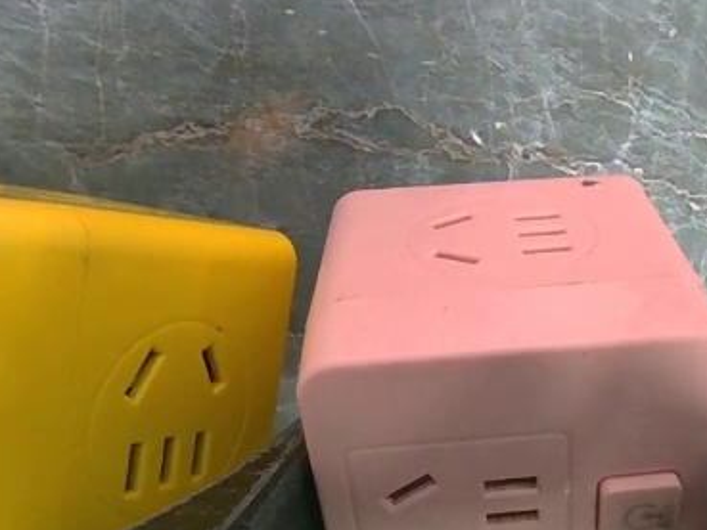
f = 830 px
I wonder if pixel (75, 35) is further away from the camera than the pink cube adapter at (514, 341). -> Yes
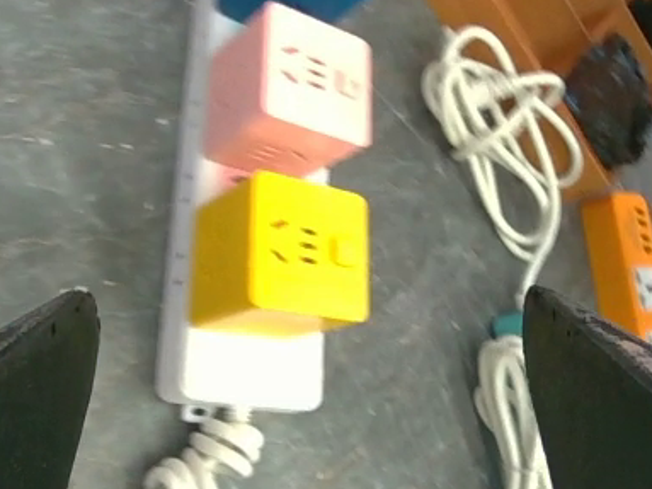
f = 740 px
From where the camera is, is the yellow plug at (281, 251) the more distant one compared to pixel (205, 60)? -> No
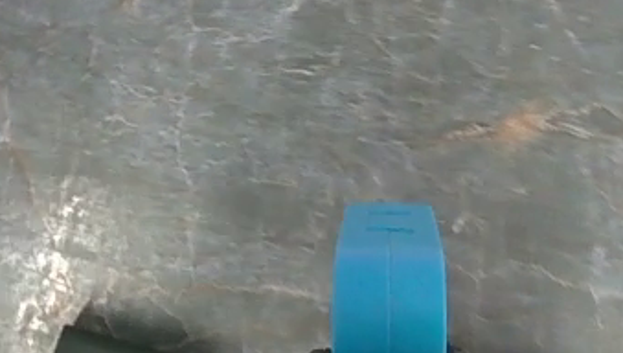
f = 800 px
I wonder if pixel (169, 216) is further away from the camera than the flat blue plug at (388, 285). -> Yes
